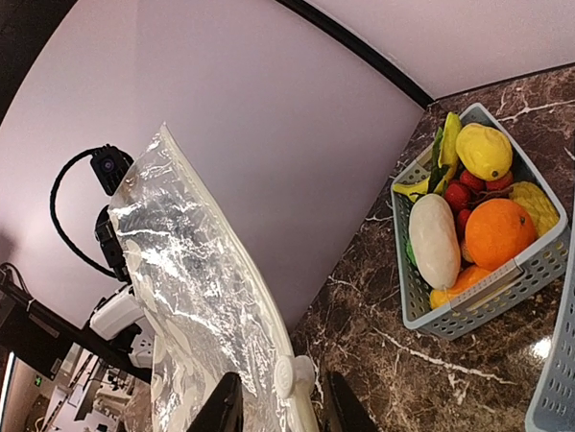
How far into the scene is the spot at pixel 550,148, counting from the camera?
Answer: 13.6 inches
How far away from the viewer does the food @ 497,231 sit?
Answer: 10.4 inches
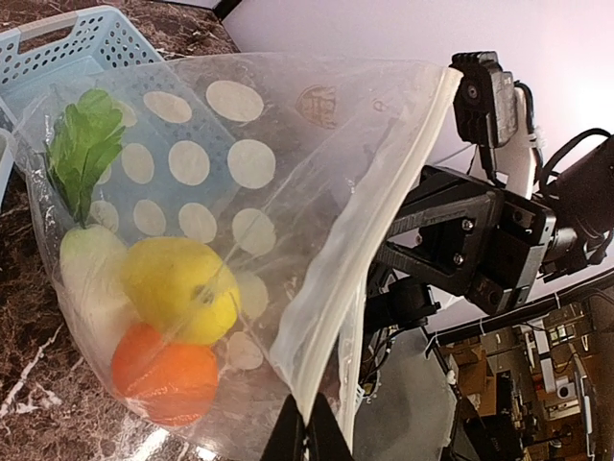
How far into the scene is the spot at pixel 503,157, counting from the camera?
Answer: 6.6 inches
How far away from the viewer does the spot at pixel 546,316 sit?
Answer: 23.8 inches
